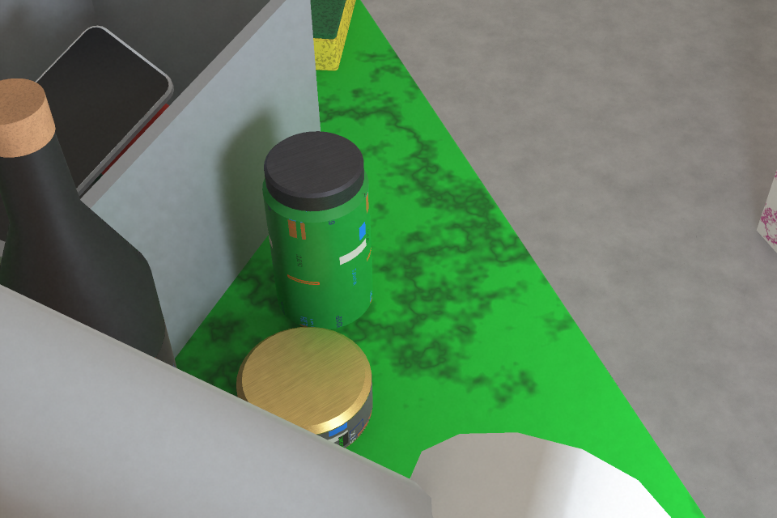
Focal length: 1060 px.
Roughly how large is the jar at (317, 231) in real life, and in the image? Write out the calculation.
Real size ≈ 13.5 cm
Edges: (313, 131), (321, 327)
Apparent size = √((321 − 313)² + (327 − 131)²) = 196 px
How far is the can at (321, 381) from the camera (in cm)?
67.7
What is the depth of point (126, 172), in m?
0.596
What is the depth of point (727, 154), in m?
2.212
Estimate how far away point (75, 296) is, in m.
0.477
